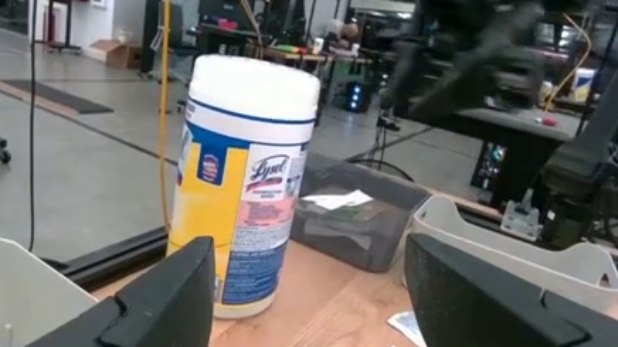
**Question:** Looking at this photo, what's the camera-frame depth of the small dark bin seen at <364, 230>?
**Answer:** 53.2 cm

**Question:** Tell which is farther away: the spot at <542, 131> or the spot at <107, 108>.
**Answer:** the spot at <107, 108>

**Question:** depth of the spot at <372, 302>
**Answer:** 47.5 cm

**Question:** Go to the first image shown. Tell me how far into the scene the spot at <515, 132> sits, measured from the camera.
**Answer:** 110.3 cm

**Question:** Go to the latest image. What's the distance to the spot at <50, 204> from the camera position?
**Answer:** 212.9 cm

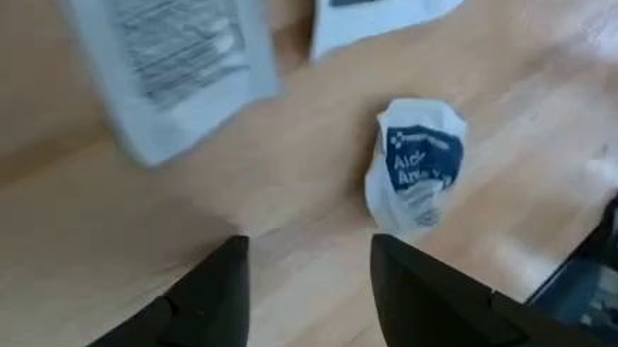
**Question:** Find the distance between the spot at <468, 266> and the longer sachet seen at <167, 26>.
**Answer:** 17.7 cm

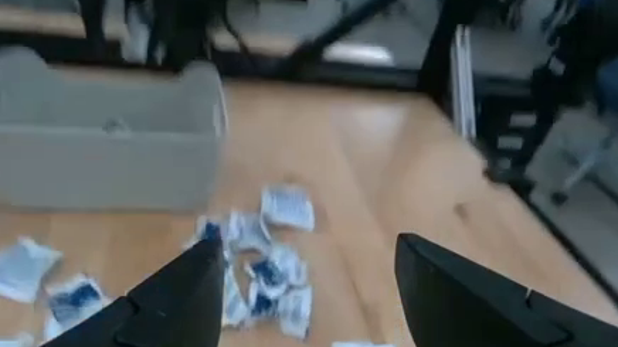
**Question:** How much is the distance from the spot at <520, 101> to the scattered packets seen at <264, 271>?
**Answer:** 55.7 cm

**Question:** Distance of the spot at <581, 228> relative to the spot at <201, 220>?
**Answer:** 202.3 cm

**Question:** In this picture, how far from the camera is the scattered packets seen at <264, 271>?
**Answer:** 34.9 cm

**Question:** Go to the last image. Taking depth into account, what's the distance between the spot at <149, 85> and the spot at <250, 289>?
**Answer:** 23.2 cm

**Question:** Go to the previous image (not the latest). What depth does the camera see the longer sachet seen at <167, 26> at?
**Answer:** 7.3 cm

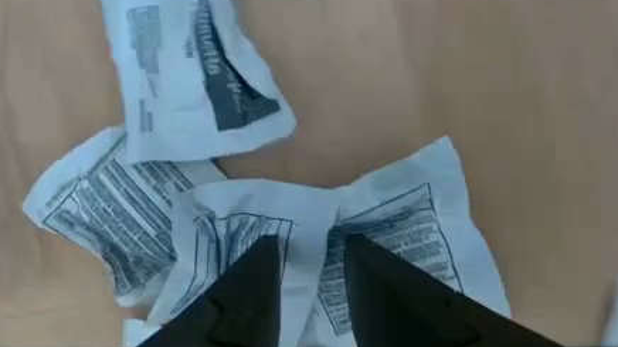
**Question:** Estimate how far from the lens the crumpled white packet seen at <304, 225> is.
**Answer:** 11.3 cm

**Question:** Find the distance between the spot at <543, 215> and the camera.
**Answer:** 10.9 cm

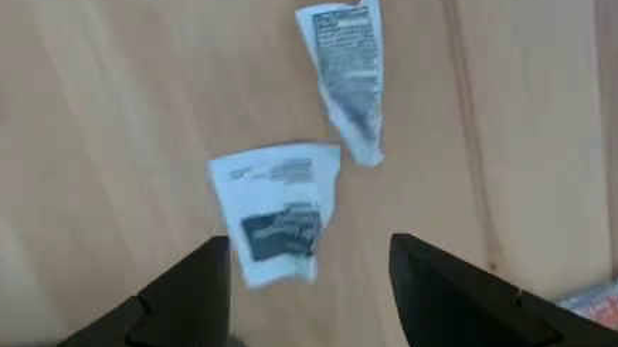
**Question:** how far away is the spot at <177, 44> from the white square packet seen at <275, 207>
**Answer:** 7.1 cm

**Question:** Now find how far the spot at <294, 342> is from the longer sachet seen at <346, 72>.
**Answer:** 12.0 cm

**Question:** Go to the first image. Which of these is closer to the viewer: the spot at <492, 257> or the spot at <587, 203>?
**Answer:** the spot at <492, 257>

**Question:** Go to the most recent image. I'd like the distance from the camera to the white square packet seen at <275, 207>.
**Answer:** 18.1 cm

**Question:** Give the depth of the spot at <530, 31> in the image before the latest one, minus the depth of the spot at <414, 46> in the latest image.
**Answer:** -5.7 cm

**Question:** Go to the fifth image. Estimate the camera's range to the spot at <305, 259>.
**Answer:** 18.8 cm

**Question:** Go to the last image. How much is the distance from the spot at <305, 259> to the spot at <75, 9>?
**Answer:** 12.8 cm

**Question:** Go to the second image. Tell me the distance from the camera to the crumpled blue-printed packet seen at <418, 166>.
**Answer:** 13.2 cm

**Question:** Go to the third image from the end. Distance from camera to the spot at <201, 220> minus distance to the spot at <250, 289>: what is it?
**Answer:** 5.0 cm

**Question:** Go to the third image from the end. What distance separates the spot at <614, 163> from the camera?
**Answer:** 232.5 cm

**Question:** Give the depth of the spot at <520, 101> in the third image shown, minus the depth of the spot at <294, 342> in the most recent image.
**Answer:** 53.0 cm

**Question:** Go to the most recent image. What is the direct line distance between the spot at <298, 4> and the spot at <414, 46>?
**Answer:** 4.2 cm

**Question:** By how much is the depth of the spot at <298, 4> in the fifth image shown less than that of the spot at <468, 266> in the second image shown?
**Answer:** 5.4 cm

